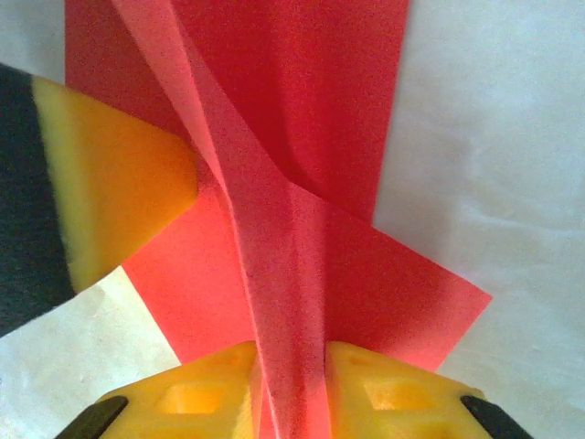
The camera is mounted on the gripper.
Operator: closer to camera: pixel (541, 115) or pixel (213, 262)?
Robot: pixel (541, 115)
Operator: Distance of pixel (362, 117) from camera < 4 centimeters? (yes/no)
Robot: no
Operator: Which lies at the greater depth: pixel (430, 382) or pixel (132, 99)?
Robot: pixel (132, 99)
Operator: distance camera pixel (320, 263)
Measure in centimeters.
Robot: ~8.8 centimeters
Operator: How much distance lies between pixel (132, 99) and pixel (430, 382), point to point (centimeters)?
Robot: ~10.1 centimeters
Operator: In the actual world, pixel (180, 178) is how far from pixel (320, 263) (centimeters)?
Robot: ~3.9 centimeters
